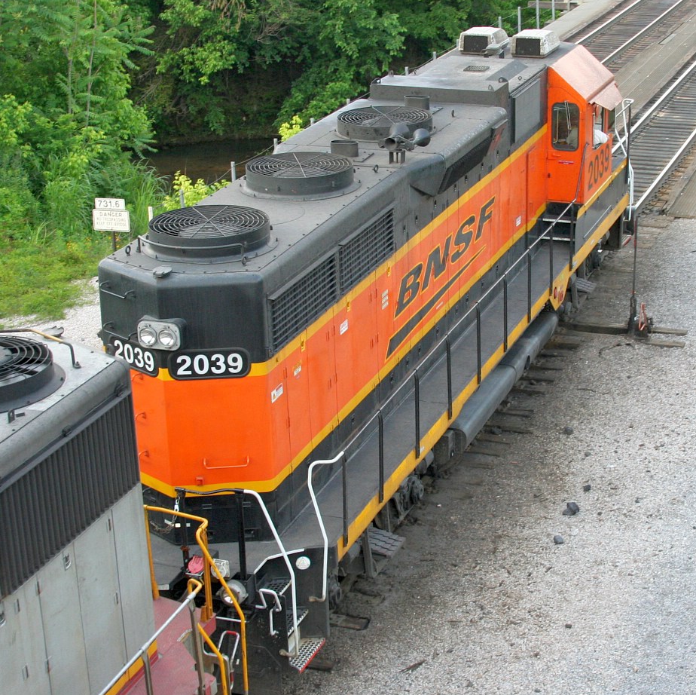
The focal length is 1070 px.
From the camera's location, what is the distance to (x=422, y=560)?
28.8 feet

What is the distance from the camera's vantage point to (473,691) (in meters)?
7.30

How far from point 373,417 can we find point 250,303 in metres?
2.32

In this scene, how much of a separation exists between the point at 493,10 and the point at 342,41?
5696 mm

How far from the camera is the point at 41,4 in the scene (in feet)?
65.7

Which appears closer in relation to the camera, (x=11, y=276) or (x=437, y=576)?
(x=437, y=576)

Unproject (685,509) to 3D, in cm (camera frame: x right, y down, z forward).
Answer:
(295, 141, 936)

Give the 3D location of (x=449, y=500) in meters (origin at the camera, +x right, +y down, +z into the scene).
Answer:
(0.91, 1.38, 9.64)

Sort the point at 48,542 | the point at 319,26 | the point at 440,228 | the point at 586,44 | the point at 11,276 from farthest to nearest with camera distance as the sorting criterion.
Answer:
the point at 319,26, the point at 586,44, the point at 11,276, the point at 440,228, the point at 48,542

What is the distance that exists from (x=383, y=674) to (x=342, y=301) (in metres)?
2.67

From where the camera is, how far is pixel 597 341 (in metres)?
12.7

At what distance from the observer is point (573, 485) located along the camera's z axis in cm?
984

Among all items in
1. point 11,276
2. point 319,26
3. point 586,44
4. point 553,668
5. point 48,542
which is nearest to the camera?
point 48,542

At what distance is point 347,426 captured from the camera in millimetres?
8283

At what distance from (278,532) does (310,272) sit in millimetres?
1782

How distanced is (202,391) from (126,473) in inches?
56.7

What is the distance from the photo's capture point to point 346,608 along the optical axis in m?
8.16

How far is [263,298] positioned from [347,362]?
158 cm

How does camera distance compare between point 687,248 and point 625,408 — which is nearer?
point 625,408

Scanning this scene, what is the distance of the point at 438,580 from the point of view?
851cm

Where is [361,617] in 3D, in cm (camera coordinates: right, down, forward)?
(10, 204, 806)

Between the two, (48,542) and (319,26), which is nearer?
(48,542)

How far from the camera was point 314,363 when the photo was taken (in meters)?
7.55
